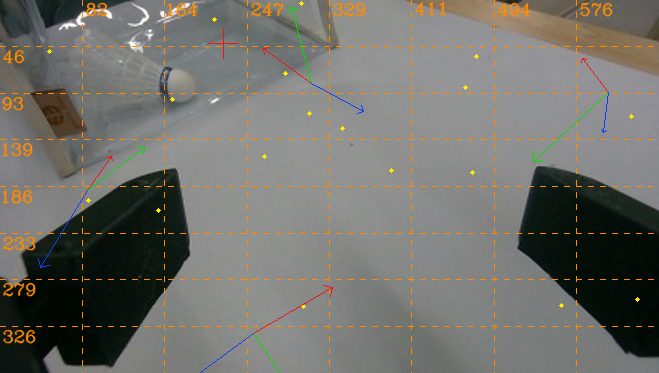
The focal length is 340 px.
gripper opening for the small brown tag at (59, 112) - 18 mm
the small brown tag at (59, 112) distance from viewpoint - 215 mm
